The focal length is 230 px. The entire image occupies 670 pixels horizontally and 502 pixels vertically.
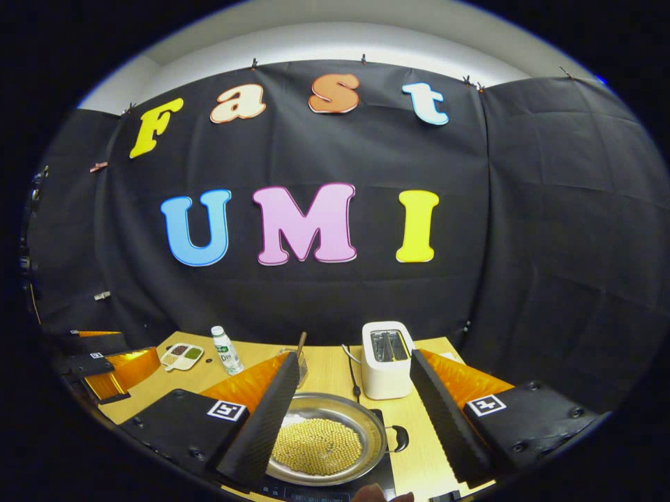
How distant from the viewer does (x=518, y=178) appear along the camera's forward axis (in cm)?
70.6

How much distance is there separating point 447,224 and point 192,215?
1.080m

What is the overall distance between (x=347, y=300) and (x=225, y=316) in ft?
1.820

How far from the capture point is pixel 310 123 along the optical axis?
0.792 m

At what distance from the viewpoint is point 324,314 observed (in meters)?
0.900

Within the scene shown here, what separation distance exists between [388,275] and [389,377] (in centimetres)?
51.7

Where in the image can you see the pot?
(322,446)

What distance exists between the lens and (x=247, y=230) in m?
0.842

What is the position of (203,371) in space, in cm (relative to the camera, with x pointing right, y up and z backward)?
(-46.6, -46.2, -57.1)

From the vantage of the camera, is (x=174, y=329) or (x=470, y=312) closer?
(x=174, y=329)

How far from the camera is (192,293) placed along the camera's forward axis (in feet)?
2.753

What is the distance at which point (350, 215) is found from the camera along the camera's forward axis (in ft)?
2.799

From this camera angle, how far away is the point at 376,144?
0.823 meters

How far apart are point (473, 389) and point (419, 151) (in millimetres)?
989

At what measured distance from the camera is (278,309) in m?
0.892

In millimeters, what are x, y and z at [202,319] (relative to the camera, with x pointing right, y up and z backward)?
(-619, -352, -866)
